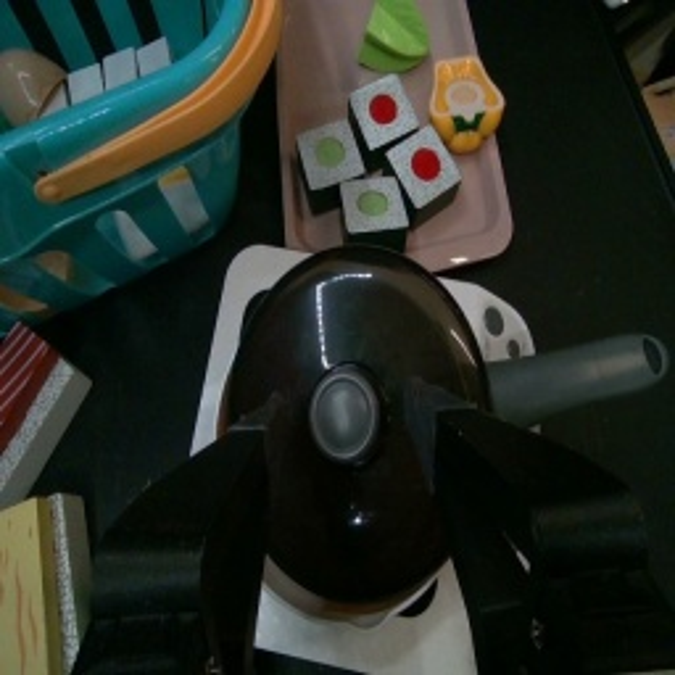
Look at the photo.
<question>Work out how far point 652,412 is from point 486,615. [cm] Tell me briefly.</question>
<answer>roughly 23.0 centimeters</answer>
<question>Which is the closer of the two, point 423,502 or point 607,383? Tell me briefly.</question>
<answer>Looks like point 423,502.</answer>
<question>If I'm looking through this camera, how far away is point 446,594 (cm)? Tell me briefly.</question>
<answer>I'd say 20.9 centimeters.</answer>
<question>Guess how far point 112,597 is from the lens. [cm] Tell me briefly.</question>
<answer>6.8 centimeters.</answer>
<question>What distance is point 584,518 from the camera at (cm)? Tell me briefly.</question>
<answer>It's about 7.3 centimeters away.</answer>
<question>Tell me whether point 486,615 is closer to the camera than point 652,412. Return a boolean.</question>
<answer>true</answer>
